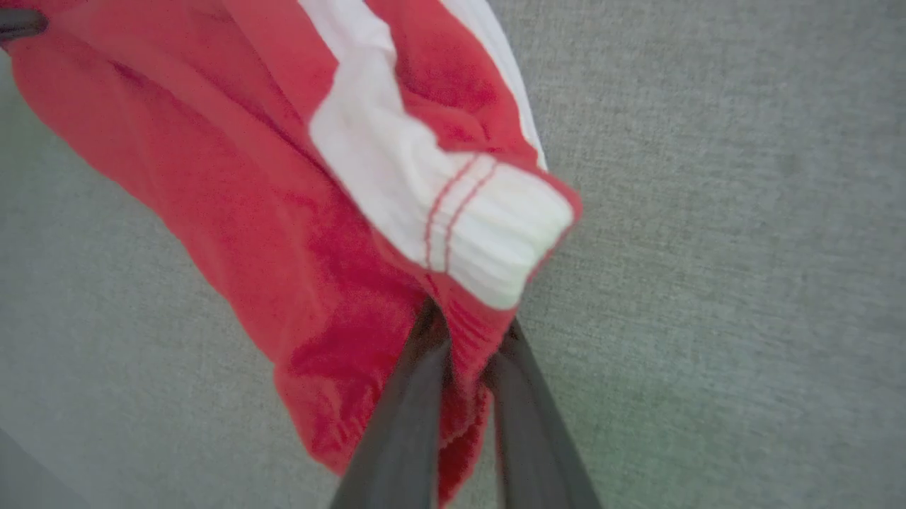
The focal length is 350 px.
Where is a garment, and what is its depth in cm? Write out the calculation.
Location: (221, 94)
Opposite edges: (200, 269), (499, 29)
Apparent span = √((499 − 200)² + (269 − 29)²) = 383 px
Actual span ≈ 14.5 cm
Distance = focal length × actual span ÷ apparent span = 350 × 14.5 ÷ 383 = 13.3 cm
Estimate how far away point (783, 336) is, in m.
0.09
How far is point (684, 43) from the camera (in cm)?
10.1
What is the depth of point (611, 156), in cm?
10.4
